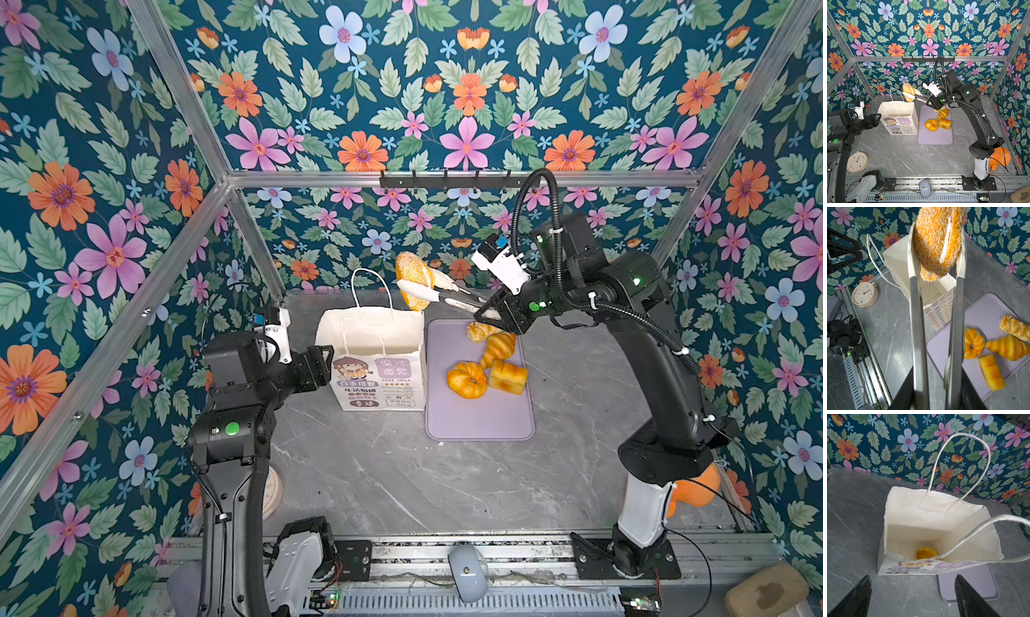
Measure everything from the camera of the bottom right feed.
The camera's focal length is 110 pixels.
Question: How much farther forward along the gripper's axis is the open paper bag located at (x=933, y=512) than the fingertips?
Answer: 17.7 cm.

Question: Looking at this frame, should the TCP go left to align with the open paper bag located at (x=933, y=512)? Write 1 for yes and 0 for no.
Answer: 0

